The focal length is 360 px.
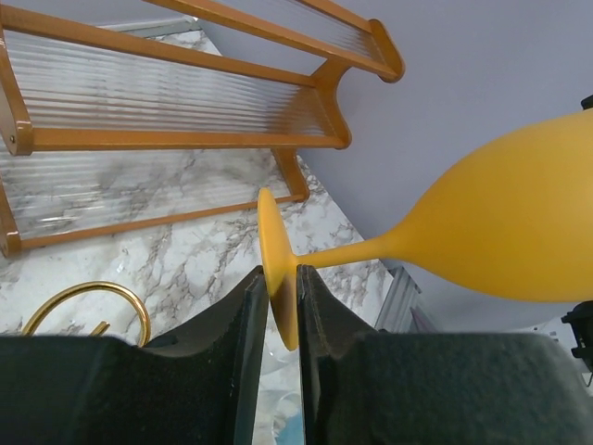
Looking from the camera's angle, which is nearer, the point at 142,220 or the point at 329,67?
the point at 142,220

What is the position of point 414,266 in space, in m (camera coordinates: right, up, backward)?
(0.284, -0.097, -0.899)

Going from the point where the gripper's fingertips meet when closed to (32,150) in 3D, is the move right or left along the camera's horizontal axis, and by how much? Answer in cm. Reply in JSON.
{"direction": "left", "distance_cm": 21.0}

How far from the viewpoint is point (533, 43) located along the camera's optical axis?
56.6 cm

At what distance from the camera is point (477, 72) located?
62.6 centimetres

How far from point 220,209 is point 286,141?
0.15 meters

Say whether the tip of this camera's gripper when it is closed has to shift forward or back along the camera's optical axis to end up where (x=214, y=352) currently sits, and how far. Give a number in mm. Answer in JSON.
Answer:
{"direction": "back", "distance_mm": 86}

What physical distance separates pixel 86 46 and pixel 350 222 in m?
0.61

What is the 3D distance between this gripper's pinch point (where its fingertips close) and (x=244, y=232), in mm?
477

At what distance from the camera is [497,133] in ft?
2.16

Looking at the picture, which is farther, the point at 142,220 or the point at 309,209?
the point at 309,209

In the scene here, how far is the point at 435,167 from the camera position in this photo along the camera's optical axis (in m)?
0.74

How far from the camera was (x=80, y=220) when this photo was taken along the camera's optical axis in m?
0.45

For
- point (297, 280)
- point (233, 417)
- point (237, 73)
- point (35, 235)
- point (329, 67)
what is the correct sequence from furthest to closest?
point (329, 67), point (237, 73), point (35, 235), point (297, 280), point (233, 417)

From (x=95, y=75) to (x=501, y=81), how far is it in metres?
0.64

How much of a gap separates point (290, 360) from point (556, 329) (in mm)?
390

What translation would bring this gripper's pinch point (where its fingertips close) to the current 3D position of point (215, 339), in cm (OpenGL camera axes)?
(-1.0, -0.5, 7.5)

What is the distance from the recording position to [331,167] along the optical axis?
849mm

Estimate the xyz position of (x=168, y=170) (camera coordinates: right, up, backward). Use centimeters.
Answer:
(-20.5, 8.9, -56.3)

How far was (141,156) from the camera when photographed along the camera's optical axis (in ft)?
1.77

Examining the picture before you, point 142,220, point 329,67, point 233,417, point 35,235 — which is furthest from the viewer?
point 329,67

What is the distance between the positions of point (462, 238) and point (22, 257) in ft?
1.45

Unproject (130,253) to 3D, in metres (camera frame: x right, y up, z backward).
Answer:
(-0.221, -0.034, -0.471)

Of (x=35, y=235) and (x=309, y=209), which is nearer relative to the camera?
(x=35, y=235)

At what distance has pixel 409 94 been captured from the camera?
0.70 m

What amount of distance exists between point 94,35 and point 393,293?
2.404ft

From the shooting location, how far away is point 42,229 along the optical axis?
0.41m
